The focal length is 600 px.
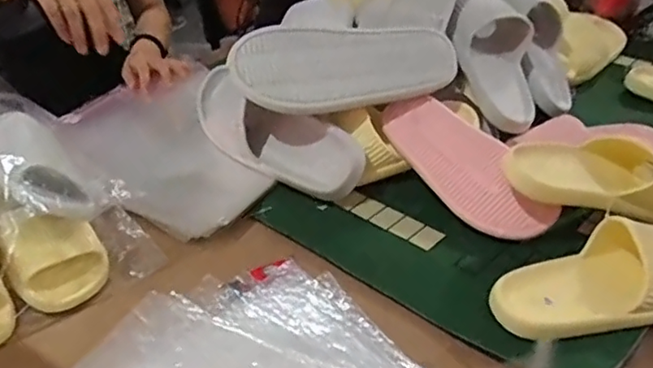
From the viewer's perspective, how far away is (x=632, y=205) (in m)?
0.697

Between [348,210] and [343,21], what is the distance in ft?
1.273

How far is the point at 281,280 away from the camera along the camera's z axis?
0.647 m

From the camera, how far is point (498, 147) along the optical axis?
0.767 m

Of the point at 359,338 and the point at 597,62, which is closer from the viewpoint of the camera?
the point at 359,338

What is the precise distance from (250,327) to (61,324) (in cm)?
21.8

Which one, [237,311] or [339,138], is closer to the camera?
[237,311]

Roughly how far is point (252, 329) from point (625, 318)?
0.381 meters

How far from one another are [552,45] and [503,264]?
0.558m

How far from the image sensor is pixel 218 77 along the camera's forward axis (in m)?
0.920

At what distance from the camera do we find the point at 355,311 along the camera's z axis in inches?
24.23

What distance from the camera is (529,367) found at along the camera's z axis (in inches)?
22.10

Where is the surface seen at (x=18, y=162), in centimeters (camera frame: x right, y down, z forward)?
(-32.8, -2.2, 64.5)

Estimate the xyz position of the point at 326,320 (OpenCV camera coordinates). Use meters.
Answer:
(0.000, 0.141, 0.605)

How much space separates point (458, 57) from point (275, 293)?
474mm

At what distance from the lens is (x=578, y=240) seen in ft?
2.382

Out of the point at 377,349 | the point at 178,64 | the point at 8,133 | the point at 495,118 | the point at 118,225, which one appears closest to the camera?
the point at 377,349

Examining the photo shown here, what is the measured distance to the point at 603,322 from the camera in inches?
23.48

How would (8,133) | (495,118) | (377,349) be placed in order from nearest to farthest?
1. (377,349)
2. (8,133)
3. (495,118)

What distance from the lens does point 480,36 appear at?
0.981 meters

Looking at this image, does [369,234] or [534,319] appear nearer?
[534,319]

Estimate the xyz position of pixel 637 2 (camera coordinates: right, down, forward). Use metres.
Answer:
(0.699, -0.405, 1.360)

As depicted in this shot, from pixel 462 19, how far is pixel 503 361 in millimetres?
649
